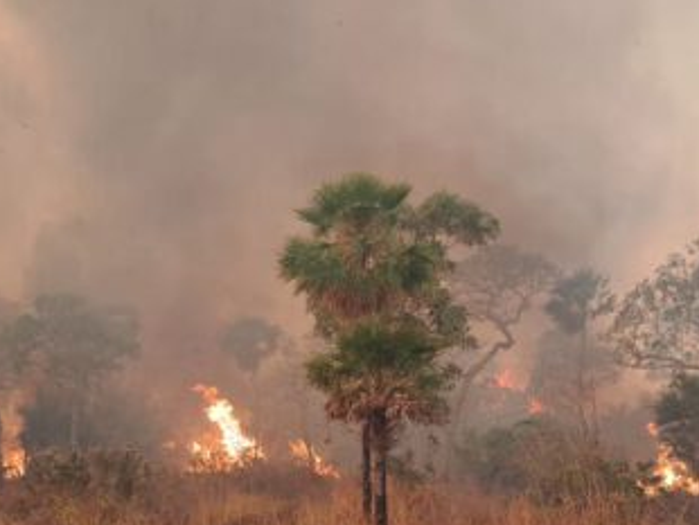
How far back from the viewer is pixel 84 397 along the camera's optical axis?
58.9m

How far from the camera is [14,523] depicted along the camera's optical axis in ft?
47.7

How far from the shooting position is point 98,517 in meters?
11.8

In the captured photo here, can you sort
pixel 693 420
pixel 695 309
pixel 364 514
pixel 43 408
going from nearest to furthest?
pixel 364 514, pixel 693 420, pixel 695 309, pixel 43 408

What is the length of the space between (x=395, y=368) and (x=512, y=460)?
787 inches

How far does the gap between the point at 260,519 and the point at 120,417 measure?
166ft

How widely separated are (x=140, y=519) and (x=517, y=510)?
6.60 m

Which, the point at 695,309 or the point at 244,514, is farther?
the point at 695,309

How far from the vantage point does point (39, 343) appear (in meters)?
58.4

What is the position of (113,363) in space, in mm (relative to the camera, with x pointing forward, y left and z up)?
(61025, 18559, -8447)

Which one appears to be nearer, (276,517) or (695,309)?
(276,517)

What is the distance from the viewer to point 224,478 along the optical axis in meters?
25.5

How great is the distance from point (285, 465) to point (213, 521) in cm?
1582

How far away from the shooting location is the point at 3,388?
57024 millimetres

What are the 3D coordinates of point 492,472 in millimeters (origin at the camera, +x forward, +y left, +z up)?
(35952, -7047, -10390)

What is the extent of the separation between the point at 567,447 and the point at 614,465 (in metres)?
5.15

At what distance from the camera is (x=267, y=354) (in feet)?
261

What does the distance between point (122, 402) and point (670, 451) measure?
4632 centimetres

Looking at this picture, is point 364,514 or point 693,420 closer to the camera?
point 364,514

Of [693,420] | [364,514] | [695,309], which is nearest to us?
[364,514]

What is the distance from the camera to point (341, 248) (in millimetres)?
19230

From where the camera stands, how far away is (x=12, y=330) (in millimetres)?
57895

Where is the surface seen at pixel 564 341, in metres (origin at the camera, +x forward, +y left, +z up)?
(77.09, -22.36, -8.52)
